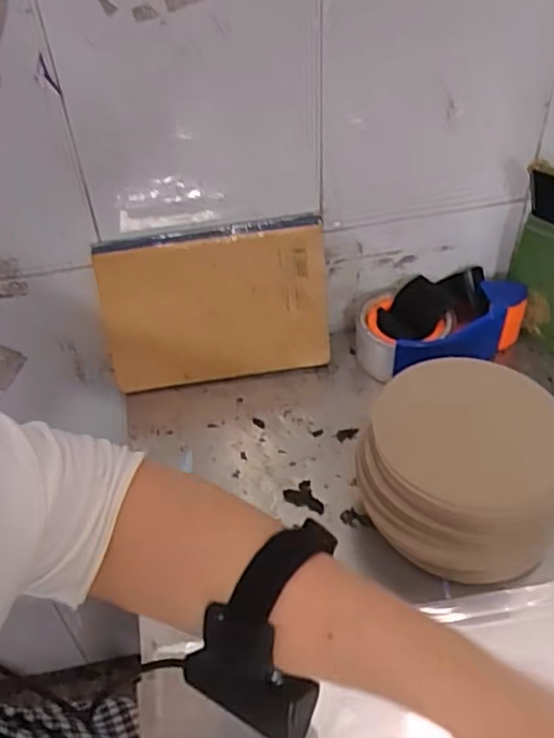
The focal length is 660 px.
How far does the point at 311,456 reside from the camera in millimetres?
587

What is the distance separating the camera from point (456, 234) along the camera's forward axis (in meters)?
0.657

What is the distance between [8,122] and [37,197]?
2.49 inches

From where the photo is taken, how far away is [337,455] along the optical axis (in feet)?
1.928

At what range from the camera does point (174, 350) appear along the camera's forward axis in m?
0.636

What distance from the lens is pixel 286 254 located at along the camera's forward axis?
0.607 meters

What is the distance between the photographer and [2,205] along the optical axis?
548 millimetres

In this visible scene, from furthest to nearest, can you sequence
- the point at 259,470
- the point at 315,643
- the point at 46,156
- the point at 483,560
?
the point at 259,470 > the point at 46,156 > the point at 483,560 > the point at 315,643

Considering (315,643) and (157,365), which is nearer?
(315,643)

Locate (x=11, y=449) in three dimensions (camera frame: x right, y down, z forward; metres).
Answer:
(-0.120, 0.037, 0.294)

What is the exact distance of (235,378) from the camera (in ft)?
2.146

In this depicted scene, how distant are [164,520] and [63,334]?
14.35 inches

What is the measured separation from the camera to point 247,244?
60.2 centimetres

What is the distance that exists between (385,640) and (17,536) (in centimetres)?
17.0

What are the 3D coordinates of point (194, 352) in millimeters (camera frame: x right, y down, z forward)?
(-80, -16, 640)

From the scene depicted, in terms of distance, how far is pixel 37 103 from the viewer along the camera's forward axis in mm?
498

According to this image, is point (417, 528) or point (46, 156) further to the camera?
point (46, 156)

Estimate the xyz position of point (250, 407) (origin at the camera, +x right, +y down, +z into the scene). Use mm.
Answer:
(-25, 36, 630)

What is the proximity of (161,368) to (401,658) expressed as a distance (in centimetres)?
41.0

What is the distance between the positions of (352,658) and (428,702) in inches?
1.43

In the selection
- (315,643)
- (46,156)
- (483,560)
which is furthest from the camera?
(46,156)

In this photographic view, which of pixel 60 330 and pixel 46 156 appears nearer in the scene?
pixel 46 156

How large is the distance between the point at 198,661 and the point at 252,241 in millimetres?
364
